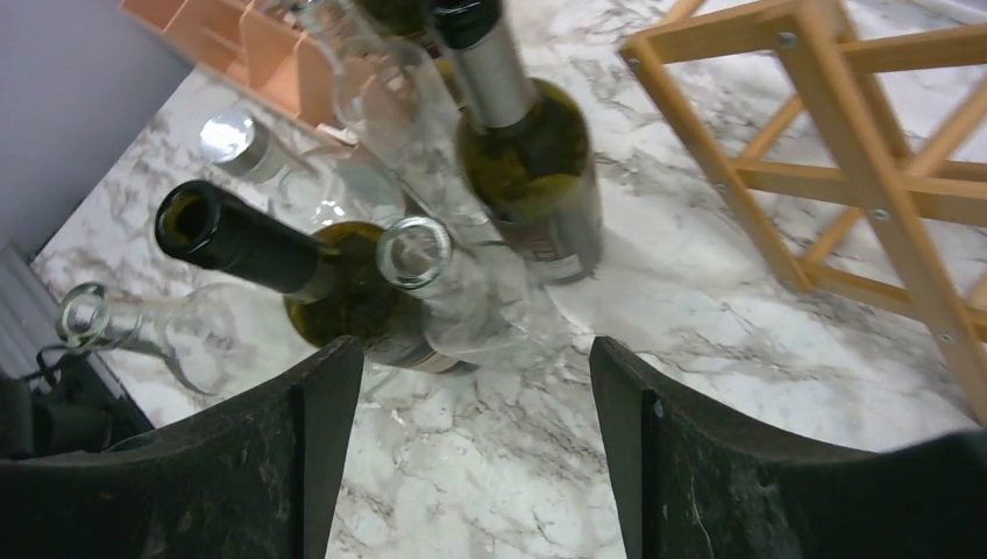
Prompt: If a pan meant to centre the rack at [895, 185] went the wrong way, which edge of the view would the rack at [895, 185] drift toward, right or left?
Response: right

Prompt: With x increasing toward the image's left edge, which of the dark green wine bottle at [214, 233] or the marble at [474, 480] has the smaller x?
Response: the marble

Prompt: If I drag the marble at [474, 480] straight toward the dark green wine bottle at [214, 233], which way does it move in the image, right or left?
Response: left

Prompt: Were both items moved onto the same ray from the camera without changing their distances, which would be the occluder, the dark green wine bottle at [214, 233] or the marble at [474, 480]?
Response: the dark green wine bottle

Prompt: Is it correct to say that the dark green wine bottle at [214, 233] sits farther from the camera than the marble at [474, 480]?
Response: no

